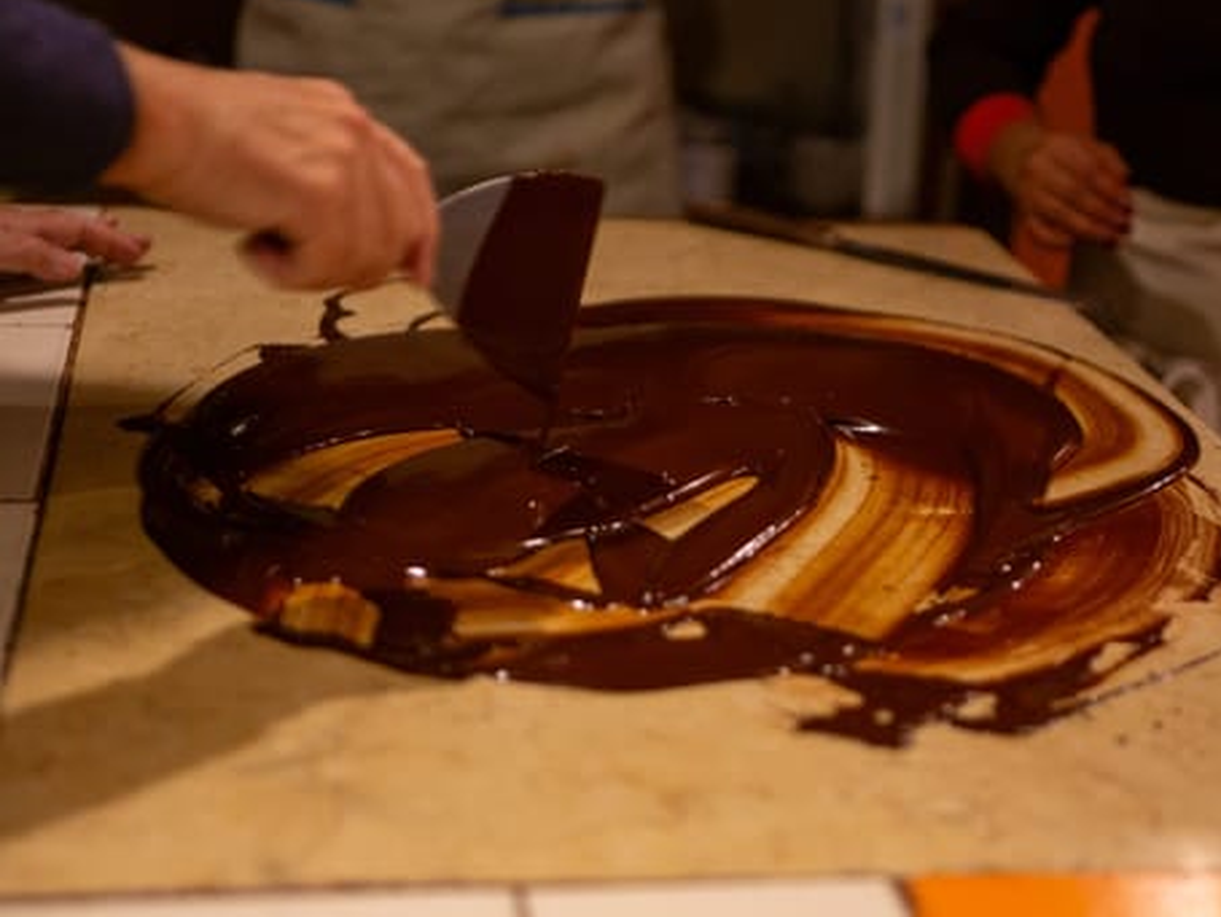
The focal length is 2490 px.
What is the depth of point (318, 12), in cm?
208.7
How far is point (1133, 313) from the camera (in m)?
1.81
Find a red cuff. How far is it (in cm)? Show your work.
Pixel: (988, 127)
Opposite edges: (961, 162), (1015, 95)
Apparent size = sqrt((1015 - 961)^2 + (162 - 95)^2) = 86 px
Actual size: about 6.9 cm
Depth = focal length * actual size / apparent size = 2490 * 6.9 / 86 = 199.8 cm
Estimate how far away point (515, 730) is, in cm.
105.1
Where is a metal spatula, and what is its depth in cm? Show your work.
Pixel: (517, 270)
Opposite edges: (509, 377), (525, 173)
Apparent size = sqrt((525 - 509)^2 + (377 - 173)^2) = 205 px
Actual size: about 10.4 cm
Depth = focal length * actual size / apparent size = 2490 * 10.4 / 205 = 126.3 cm
